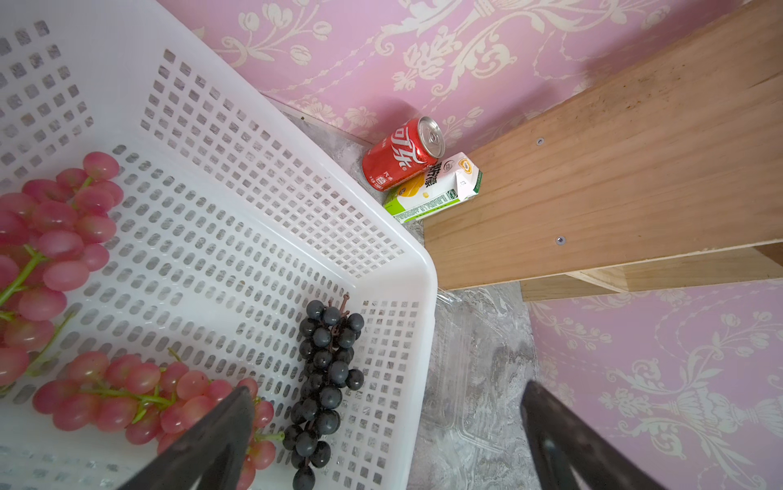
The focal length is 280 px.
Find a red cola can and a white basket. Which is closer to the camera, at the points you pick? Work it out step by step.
Red cola can: at (411, 148), depth ≈ 34.8 cm
White basket: at (251, 230), depth ≈ 28.5 cm
Depths: 28.5 < 34.8
Closer: white basket
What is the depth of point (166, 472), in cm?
6.1
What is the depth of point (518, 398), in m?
0.591
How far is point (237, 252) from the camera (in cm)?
26.9
